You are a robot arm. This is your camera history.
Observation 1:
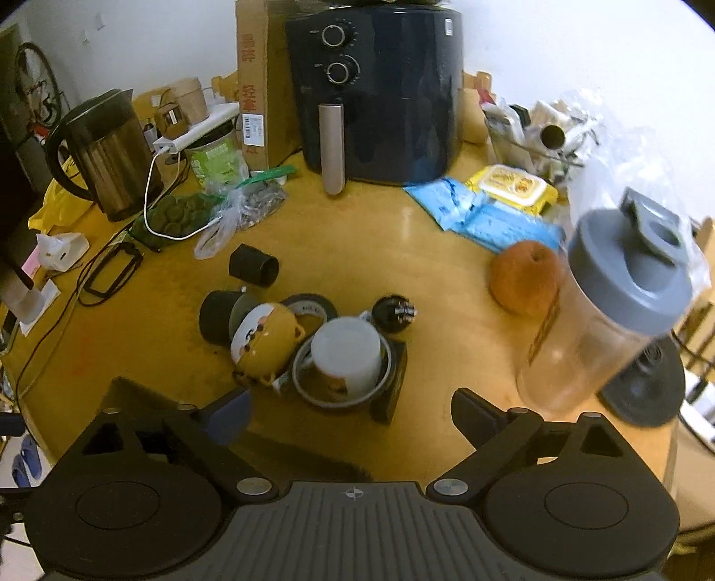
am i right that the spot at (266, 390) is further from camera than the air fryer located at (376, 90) no
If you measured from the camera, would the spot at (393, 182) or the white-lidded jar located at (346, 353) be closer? the white-lidded jar located at (346, 353)
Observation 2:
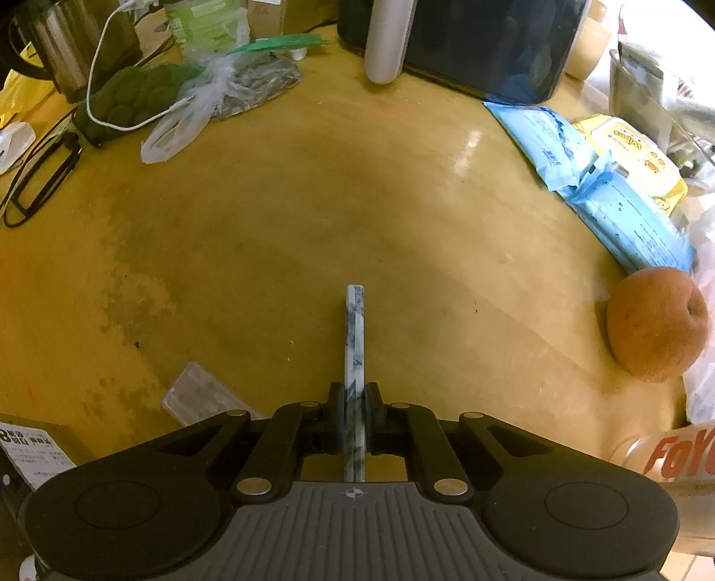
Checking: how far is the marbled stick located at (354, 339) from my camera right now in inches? ~5.7 inches
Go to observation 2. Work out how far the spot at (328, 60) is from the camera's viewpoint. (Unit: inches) ~11.6 inches
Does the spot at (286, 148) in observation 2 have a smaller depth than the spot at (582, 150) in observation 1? yes
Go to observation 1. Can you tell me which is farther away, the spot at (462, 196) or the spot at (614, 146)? the spot at (462, 196)
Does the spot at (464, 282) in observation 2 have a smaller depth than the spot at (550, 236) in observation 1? yes
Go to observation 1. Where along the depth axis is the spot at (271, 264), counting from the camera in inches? ~15.1 inches
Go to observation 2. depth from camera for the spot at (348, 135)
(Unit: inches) ~9.6 inches
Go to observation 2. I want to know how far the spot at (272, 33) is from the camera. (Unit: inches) ~11.0 inches
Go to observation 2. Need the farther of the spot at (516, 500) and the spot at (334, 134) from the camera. the spot at (334, 134)
